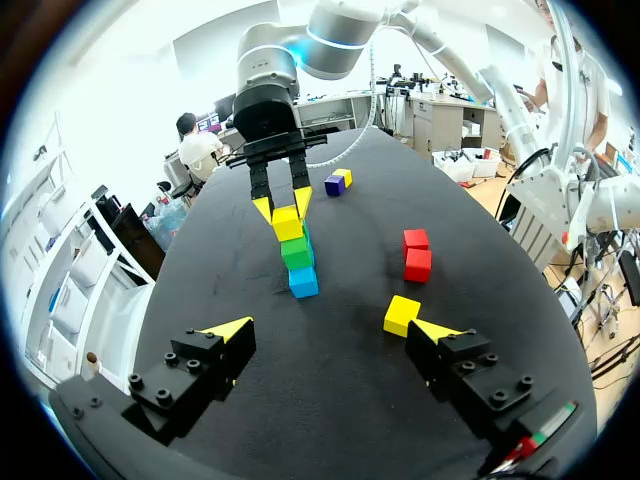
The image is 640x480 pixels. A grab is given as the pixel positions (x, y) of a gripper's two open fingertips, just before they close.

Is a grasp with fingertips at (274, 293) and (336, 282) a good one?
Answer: No

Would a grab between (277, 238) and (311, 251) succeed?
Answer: No

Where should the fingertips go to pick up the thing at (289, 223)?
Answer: [[272, 250], [315, 238]]

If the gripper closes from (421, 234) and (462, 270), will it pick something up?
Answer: No

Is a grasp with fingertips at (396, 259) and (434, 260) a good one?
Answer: Yes

